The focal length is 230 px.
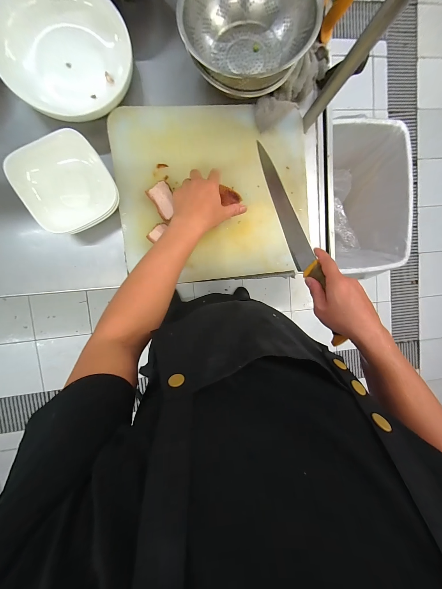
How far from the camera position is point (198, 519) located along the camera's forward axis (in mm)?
136

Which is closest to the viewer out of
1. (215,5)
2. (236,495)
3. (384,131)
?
(236,495)

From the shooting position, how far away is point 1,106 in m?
0.44

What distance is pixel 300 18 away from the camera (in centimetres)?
39.6

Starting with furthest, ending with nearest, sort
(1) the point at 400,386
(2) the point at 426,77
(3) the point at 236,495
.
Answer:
(2) the point at 426,77 > (1) the point at 400,386 > (3) the point at 236,495

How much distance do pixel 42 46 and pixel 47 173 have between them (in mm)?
230

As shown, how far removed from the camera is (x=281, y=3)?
1.284 feet

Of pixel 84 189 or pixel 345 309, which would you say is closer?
pixel 345 309

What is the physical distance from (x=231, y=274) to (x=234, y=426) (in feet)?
1.12

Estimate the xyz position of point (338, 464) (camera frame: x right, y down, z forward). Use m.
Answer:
(0.084, 0.123, 0.163)

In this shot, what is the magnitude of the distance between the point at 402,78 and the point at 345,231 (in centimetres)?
130.6

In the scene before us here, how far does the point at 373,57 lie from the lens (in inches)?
49.33

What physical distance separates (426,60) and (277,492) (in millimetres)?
2274

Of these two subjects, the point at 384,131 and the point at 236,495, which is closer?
the point at 236,495

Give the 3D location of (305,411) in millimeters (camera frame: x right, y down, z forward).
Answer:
(73, 100, 194)

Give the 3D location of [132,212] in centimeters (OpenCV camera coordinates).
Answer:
(-17.9, -16.6, 45.5)

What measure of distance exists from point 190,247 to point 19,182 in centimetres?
31.5

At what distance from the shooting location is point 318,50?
1.516 feet

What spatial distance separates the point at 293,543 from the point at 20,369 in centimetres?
158.3

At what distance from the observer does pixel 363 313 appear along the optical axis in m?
0.30

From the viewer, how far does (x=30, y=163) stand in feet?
1.24

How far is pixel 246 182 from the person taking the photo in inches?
18.58
